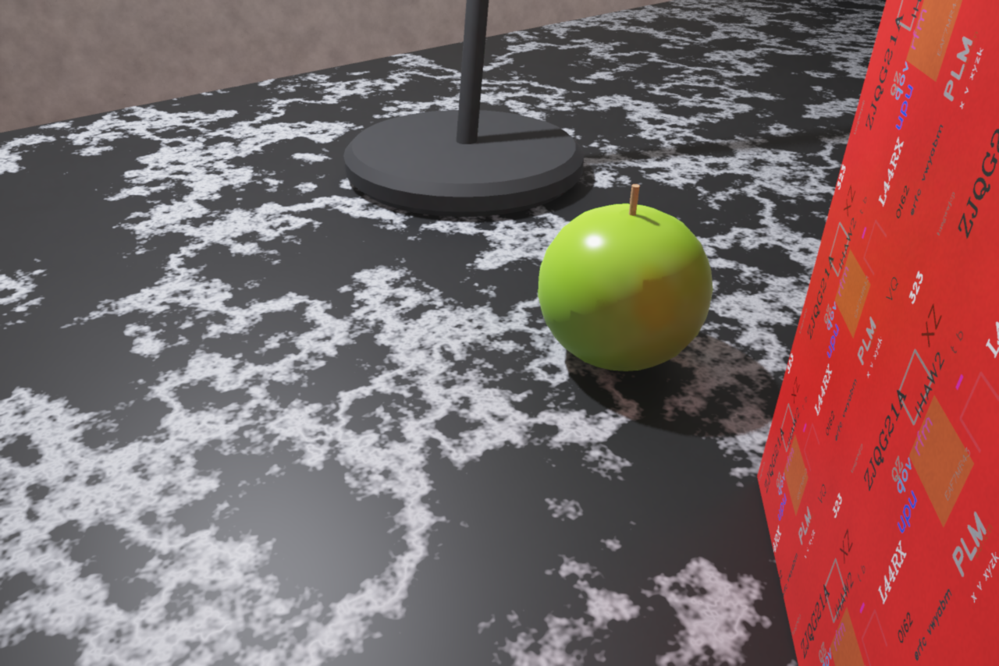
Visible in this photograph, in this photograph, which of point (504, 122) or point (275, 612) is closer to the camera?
point (275, 612)

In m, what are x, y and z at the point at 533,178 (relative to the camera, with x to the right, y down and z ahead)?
(0.017, -0.079, 0.384)

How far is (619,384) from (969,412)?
159 millimetres

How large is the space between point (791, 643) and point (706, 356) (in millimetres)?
121

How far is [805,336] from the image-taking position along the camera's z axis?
189 millimetres

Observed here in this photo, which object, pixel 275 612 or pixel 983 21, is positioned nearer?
pixel 983 21

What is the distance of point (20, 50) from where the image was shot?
2033 mm

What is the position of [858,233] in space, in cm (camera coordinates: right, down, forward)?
(7.6, -2.1, 15.9)

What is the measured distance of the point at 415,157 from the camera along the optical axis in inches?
15.96

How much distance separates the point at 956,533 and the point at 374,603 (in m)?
0.131

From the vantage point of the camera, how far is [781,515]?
0.645ft

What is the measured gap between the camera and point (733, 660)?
0.175 meters

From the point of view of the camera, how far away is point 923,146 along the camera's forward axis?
5.14 inches

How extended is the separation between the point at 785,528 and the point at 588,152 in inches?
12.66

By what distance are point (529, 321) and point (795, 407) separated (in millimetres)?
127

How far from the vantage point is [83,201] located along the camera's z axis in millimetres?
394

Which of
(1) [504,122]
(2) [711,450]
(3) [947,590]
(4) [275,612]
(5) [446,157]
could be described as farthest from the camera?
(1) [504,122]

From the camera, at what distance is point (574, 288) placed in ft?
0.798

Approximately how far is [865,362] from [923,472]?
0.108 ft

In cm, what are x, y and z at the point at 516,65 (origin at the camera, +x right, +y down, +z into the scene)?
(1.5, -23.5, 65.7)

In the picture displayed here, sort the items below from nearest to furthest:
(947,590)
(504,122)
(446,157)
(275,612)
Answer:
(947,590) < (275,612) < (446,157) < (504,122)

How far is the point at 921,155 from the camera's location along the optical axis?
0.131 meters

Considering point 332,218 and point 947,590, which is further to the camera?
point 332,218
